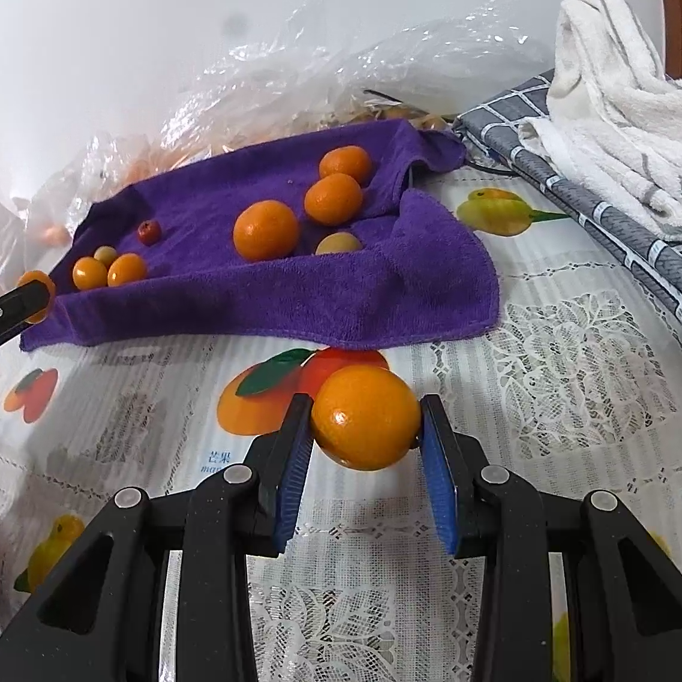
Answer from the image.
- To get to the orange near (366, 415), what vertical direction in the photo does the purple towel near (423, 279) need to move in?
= down
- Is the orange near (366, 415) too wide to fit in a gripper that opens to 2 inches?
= nope
